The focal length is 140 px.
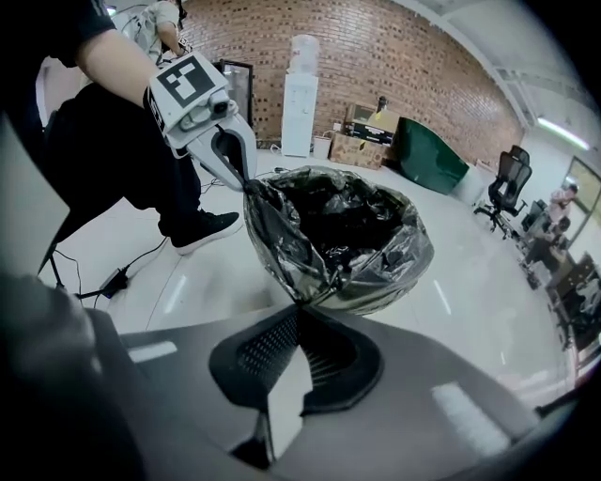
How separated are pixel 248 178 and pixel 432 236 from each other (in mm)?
999

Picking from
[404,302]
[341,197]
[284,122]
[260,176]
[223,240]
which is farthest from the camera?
[284,122]

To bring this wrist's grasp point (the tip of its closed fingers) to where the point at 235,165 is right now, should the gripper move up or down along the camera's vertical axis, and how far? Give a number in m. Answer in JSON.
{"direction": "up", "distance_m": 0.164}

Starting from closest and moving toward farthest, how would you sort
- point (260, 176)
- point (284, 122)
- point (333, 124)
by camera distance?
point (260, 176), point (284, 122), point (333, 124)

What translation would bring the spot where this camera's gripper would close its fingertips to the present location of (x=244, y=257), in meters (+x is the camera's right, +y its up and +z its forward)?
(-0.182, -0.020, 0.342)

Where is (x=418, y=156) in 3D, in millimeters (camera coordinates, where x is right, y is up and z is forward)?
(1343, 916, 1226)

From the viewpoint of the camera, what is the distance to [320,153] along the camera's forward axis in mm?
1467

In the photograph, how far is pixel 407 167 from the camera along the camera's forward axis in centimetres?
143.4

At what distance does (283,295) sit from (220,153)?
0.358 m

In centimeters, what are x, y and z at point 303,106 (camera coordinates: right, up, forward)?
(2.1, 124.7, 108.4)

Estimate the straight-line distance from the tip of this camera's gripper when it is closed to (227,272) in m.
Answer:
0.375

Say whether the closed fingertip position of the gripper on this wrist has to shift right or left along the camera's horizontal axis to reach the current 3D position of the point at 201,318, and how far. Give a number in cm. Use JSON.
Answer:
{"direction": "left", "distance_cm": 25.6}

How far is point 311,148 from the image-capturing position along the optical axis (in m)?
1.611

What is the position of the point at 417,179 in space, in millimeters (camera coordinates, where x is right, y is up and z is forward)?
(1447, 701, 1412)

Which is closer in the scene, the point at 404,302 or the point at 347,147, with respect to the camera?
the point at 404,302

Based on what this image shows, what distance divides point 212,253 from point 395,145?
2.392 m

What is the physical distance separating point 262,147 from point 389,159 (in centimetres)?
182.9

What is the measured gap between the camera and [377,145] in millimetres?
1307

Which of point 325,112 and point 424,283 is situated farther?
point 325,112

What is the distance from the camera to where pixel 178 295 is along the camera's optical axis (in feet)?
1.060

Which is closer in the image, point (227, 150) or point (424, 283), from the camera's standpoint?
point (227, 150)

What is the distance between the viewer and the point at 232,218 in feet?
1.718

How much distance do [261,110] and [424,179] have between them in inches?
86.50

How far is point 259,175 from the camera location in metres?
0.970

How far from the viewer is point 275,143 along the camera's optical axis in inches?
66.27

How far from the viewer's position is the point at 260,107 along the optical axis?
4.464 ft

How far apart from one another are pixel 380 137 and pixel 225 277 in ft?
6.037
